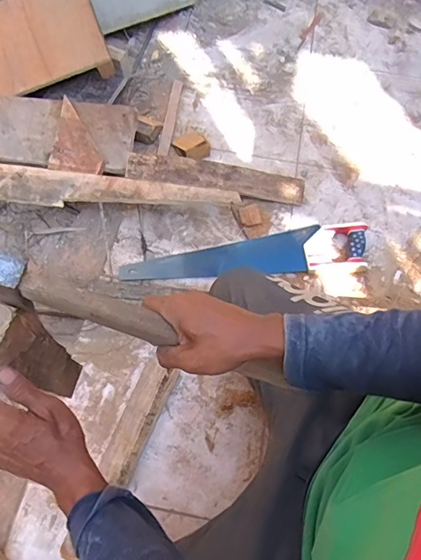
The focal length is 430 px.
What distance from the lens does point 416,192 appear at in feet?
3.45

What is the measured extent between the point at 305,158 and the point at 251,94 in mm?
269

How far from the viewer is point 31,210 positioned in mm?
1042

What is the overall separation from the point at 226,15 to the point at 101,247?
2.983 ft

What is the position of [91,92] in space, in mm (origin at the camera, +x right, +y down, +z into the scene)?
(-318, -502, 1138)

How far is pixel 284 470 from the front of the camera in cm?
50.4

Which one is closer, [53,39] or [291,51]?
[53,39]

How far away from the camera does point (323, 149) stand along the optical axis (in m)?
1.09

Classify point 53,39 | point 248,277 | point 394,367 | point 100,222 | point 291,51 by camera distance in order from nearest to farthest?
point 394,367 < point 248,277 < point 100,222 < point 53,39 < point 291,51

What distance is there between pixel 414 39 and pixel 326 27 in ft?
0.89

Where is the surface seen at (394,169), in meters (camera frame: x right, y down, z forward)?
(0.464, -0.278, 1.072)

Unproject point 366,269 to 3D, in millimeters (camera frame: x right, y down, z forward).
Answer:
(340, -22, 925)

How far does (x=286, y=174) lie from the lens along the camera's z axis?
1051 millimetres

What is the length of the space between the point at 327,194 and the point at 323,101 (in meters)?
0.32

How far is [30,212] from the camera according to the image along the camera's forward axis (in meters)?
1.04

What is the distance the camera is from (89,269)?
0.93m

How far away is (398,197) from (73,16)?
93.0 centimetres

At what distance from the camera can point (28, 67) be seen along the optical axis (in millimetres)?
1064

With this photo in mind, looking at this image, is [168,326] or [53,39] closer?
[168,326]

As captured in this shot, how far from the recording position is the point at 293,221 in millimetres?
982

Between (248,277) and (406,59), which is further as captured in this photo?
(406,59)

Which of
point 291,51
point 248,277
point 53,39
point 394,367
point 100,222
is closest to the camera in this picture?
point 394,367

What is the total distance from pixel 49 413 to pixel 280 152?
87.4cm
